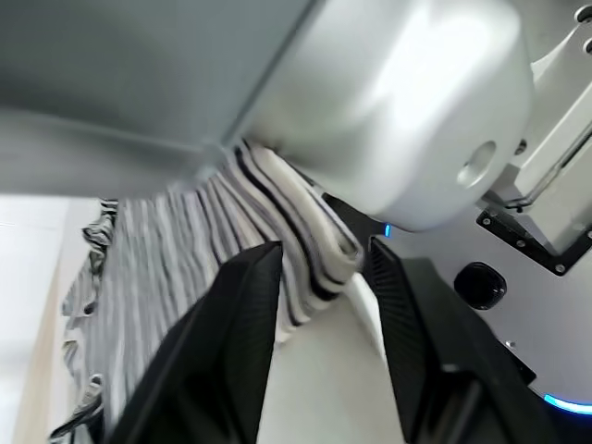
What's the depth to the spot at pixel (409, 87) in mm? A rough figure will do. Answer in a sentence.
The spot at pixel (409, 87) appears at a camera distance of 98 millimeters.
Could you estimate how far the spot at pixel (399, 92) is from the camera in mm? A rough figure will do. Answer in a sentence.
The spot at pixel (399, 92) sits 99 millimeters from the camera.
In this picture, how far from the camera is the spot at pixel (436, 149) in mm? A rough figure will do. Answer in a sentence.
The camera sees the spot at pixel (436, 149) at a depth of 109 millimeters.
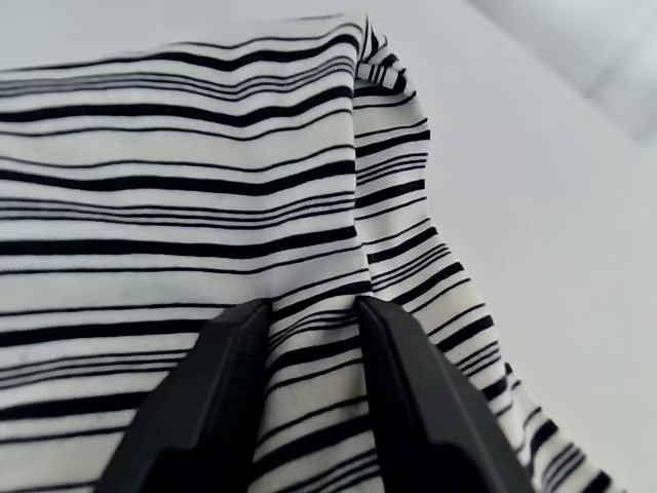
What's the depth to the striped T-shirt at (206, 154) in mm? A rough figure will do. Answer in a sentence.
The striped T-shirt at (206, 154) appears at a camera distance of 110 millimeters.
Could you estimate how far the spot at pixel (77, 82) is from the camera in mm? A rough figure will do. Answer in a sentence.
The spot at pixel (77, 82) sits 113 millimeters from the camera.
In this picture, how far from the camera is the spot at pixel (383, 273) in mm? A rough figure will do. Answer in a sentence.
The camera sees the spot at pixel (383, 273) at a depth of 112 millimeters.
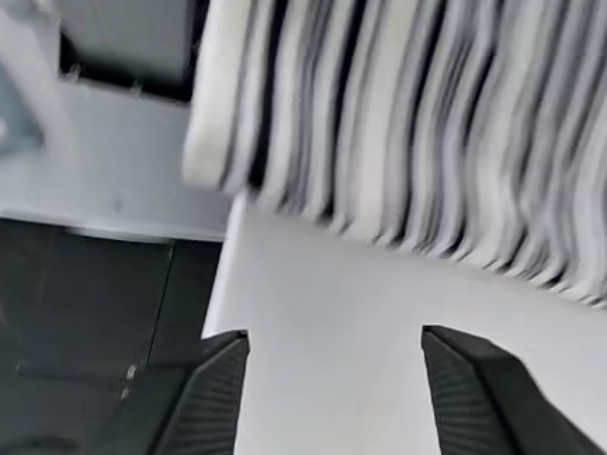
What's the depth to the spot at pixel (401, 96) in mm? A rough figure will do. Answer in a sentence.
The spot at pixel (401, 96) appears at a camera distance of 107 millimeters.
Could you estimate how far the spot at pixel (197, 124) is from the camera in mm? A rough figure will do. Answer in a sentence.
The spot at pixel (197, 124) sits 96 millimeters from the camera.
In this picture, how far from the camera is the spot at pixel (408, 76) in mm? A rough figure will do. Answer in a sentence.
The camera sees the spot at pixel (408, 76) at a depth of 107 millimeters.
